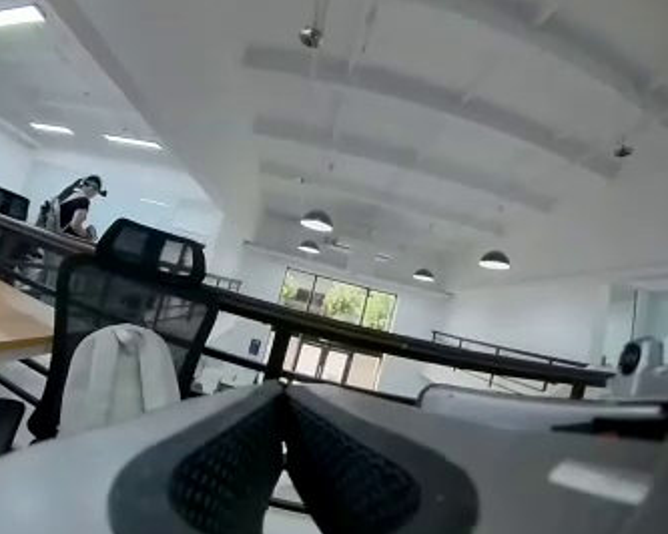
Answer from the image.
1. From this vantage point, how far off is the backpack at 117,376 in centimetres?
59 centimeters
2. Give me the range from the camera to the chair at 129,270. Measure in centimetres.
81 centimeters
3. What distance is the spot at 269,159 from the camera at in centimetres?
535 centimeters
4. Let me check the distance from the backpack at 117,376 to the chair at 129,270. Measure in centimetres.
36 centimeters
